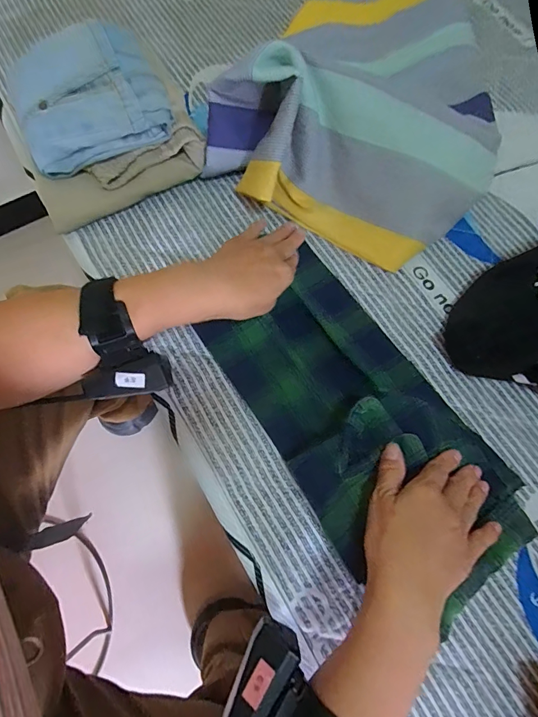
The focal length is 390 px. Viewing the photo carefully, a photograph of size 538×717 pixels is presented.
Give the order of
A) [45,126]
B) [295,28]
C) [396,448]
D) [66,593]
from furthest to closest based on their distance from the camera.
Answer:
[66,593], [295,28], [45,126], [396,448]

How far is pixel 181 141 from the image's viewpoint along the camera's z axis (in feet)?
1.364

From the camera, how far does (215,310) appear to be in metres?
0.322

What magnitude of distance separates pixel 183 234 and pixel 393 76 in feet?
1.093

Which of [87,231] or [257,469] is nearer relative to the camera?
[257,469]

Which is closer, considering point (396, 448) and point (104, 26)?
point (396, 448)

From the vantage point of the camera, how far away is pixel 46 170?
398 mm

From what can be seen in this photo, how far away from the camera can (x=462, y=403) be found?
15.69 inches

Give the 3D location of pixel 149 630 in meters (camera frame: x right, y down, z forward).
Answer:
(-0.207, 0.466, 0.692)

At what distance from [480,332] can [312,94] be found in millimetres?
302

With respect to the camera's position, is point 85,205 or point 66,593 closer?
point 85,205

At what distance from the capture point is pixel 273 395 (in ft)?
1.258

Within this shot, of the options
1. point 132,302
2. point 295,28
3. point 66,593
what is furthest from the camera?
point 66,593

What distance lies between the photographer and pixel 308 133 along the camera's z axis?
1.315 feet

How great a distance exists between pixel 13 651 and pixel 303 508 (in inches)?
8.86

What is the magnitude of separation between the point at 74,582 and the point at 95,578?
0.254 feet

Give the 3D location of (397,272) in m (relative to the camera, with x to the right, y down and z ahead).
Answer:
(0.143, -0.098, 0.436)

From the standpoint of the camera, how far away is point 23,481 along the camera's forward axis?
1.243 ft

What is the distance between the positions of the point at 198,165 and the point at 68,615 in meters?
0.689

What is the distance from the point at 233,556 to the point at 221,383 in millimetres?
499

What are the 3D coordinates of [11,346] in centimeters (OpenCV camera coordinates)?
(-19.4, -1.0, 28.6)

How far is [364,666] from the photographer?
0.251 meters

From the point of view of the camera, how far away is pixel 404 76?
47.6cm
